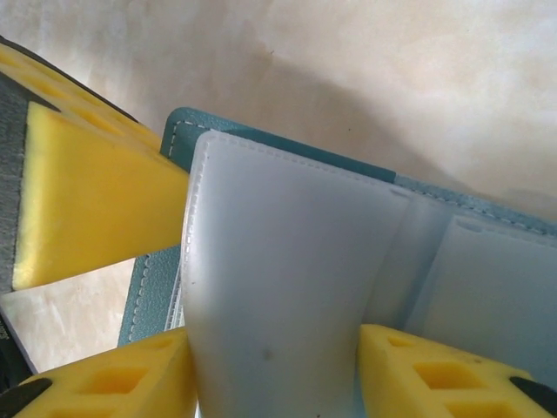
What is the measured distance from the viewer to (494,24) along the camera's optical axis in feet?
0.265

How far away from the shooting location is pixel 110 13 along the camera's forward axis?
0.192 m

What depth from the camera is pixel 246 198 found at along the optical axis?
0.076 metres

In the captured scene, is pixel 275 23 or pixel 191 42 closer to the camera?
pixel 275 23

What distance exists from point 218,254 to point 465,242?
5.5 cm

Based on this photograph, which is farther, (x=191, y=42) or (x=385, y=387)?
(x=191, y=42)

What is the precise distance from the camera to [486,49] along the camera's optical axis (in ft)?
0.268

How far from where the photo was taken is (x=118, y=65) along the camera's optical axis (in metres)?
0.186

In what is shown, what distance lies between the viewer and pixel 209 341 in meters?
0.080

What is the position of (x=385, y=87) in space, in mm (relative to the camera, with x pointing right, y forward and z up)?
(30, 97, 36)

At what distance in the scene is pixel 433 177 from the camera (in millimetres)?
89

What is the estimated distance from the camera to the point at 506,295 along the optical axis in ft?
0.243

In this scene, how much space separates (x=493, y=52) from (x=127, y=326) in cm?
12.8

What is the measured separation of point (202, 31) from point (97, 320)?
166mm

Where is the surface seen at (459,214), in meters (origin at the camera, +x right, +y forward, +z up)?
(0.041, 0.077, 0.000)

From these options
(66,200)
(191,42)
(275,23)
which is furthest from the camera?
(191,42)

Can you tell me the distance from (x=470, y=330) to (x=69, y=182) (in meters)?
0.090
